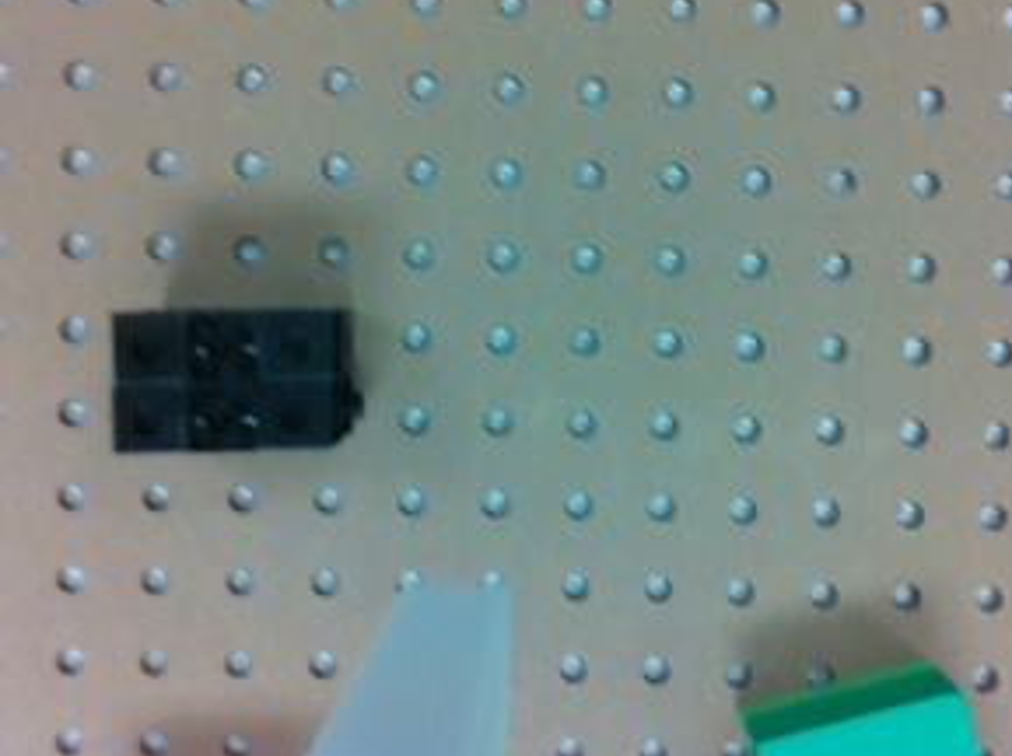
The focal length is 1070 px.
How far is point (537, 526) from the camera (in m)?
0.328
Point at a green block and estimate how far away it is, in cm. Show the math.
Pixel: (898, 715)
Endpoints: (744, 710), (964, 710)
Apparent size = 964 − 744 = 220 px
True size ≈ 6.2 cm
Depth = focal length × true size ÷ apparent size = 1070 × 6.2 ÷ 220 = 30.2 cm
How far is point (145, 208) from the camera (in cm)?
32.2
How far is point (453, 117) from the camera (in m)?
0.323
